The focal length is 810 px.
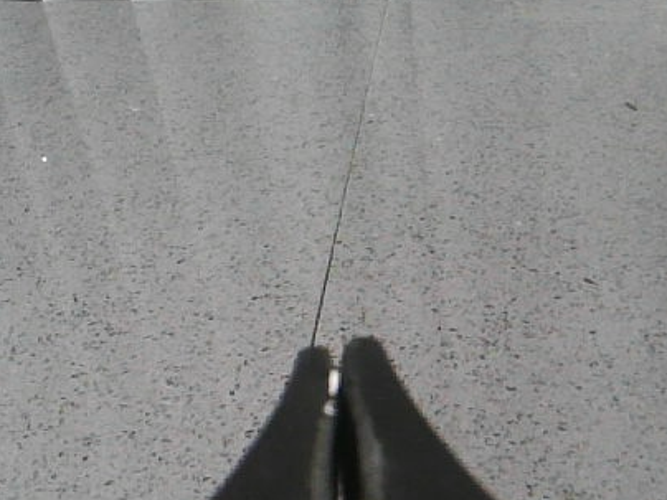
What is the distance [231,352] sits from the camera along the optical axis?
0.360m

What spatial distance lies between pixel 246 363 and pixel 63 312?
0.322ft

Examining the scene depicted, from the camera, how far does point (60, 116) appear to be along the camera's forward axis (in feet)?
1.789

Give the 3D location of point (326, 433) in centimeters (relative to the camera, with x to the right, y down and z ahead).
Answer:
(-0.1, 2.0, 8.9)

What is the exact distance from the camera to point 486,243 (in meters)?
0.408

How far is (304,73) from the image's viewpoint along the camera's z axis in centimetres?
57.4

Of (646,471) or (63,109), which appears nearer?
(646,471)

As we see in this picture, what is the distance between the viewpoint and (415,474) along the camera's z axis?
8.1cm

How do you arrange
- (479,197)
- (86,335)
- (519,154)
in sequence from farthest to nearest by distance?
(519,154) > (479,197) > (86,335)

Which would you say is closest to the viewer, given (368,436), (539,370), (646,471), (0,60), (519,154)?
(368,436)

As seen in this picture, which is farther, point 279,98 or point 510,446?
point 279,98

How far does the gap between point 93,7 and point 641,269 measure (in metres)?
0.527

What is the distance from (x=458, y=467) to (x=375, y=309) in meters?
0.293

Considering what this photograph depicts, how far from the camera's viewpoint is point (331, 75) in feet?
1.867

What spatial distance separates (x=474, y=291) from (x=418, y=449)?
11.88 inches

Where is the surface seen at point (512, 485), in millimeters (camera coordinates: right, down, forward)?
(64, 84, 300)

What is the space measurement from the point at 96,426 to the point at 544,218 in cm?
23.8

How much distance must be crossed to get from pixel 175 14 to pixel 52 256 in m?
0.330

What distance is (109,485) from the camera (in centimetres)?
31.1

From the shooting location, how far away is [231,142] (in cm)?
50.3

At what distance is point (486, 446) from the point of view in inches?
12.35

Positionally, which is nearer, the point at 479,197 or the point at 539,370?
the point at 539,370

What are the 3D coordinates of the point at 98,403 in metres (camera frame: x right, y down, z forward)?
(-0.097, 0.063, 0.343)
